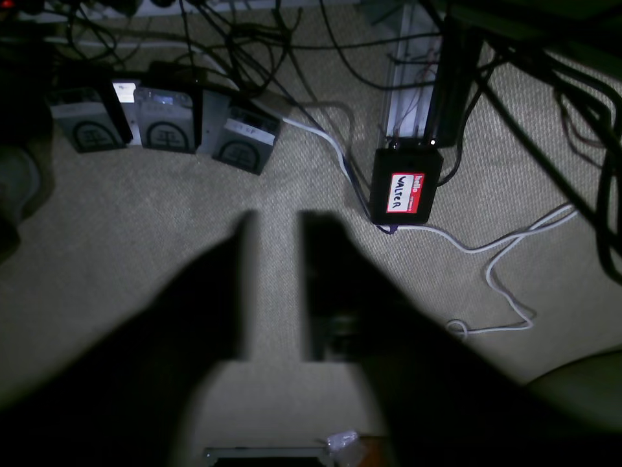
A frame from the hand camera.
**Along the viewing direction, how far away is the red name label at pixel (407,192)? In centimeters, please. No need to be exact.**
57 cm

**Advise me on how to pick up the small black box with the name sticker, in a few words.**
Lift gently, without tugging attached wires.

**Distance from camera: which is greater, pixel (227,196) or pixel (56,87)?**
pixel (227,196)

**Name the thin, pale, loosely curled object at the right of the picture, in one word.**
Cable

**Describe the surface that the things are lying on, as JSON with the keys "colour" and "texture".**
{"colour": "greyish beige", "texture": "fabric-like"}

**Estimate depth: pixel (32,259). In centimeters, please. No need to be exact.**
70 cm

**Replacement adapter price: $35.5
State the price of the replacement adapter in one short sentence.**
The replacement adapter costs $35.5.

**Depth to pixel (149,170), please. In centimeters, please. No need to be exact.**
60 cm

